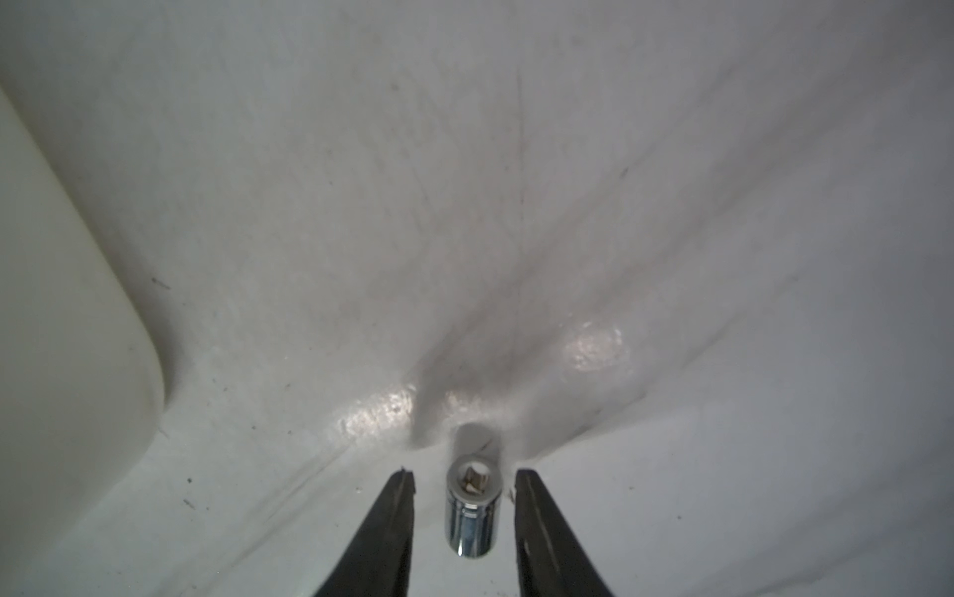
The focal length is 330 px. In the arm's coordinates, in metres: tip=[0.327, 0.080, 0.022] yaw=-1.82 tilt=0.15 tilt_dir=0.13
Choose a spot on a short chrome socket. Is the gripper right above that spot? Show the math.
Short chrome socket: pixel (471, 508)
Spot straight below the gripper: (467, 489)
Gap right in the picture ≈ 0.001 m
Gap up in the picture ≈ -0.002 m
Picture right, in the arm's axes = (cos(yaw), sin(yaw)) = (cos(-1.82), sin(-1.82)) = (-0.247, -0.969)
Picture up, in the arm's axes = (-sin(yaw), cos(yaw)) = (0.969, -0.247)
Move = gap right × picture right + gap up × picture up = 0.001 × (-0.247, -0.969) + (-0.002) × (0.969, -0.247) = (-0.002, 0.000) m
Target = tip + move = (0.327, 0.080) + (-0.002, 0.000) = (0.325, 0.080) m
Length of the move = √((-0.002)² + 0.000²) = 0.002 m
Lined up (within 0.02 m)? 0.002 < 0.02, so yes
